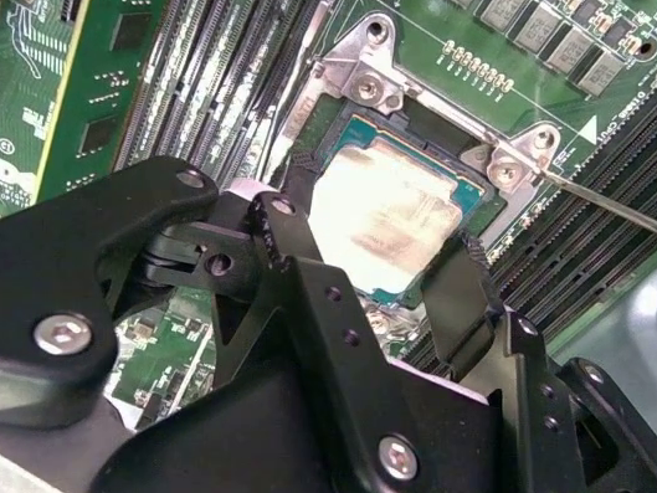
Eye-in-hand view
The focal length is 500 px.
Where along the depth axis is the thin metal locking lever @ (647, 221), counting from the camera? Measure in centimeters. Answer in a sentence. Seen from the camera, the thin metal locking lever @ (647, 221) lies at a depth of 14.3 centimetres.
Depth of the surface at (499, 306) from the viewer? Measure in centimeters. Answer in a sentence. The estimated depth of the surface at (499, 306) from the camera is 12.1 centimetres.
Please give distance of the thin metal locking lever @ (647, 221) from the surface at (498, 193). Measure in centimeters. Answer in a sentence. From the thin metal locking lever @ (647, 221) to the surface at (498, 193) it is 4.5 centimetres.
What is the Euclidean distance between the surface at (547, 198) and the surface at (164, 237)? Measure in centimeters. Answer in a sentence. The distance of the surface at (547, 198) from the surface at (164, 237) is about 11.1 centimetres.
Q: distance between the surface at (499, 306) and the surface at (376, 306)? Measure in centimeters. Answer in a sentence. A string stretched from the surface at (499, 306) to the surface at (376, 306) would measure 5.6 centimetres.
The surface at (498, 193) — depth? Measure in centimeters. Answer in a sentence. The picture puts the surface at (498, 193) at a depth of 14.7 centimetres.
